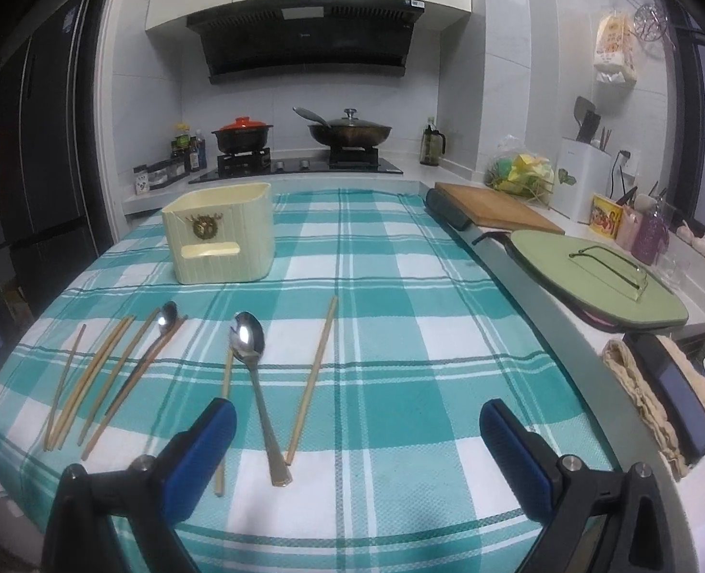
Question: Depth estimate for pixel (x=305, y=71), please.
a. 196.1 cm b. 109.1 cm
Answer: b

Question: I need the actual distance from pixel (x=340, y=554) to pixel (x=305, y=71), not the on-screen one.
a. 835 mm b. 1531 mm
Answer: b

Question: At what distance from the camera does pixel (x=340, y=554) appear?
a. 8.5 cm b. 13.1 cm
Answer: b

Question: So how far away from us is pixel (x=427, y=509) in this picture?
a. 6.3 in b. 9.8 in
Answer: a

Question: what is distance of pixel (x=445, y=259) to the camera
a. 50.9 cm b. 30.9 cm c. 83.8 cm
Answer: a

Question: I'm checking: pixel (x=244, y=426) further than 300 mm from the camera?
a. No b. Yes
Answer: a

